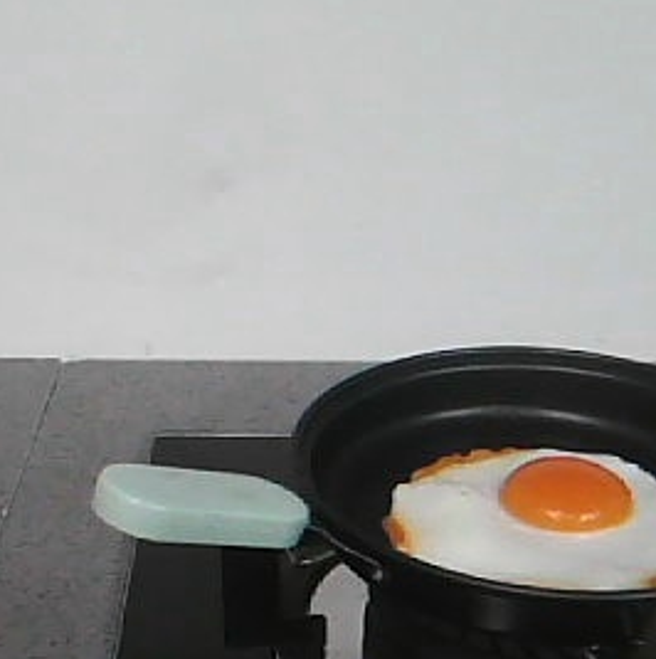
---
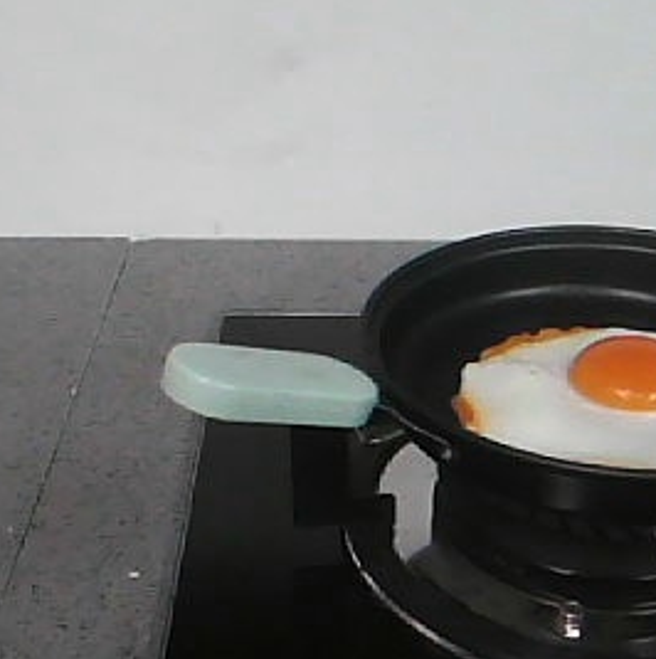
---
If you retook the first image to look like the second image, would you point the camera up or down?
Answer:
down
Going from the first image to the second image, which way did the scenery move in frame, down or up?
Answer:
up
